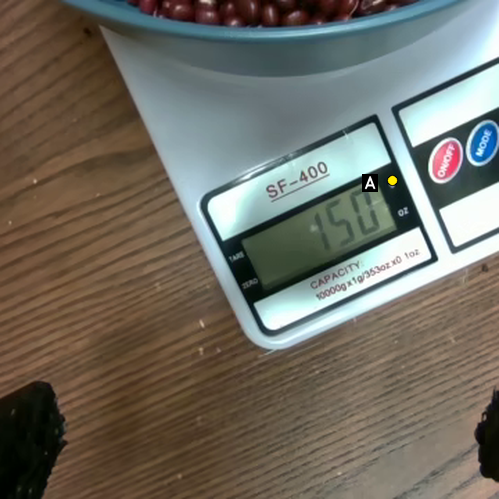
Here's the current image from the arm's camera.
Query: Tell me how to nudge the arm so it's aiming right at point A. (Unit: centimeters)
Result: right: 3.9 centimetres, then up: 2.5 centimetres
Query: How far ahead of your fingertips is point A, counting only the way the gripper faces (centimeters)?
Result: 8.1 centimetres
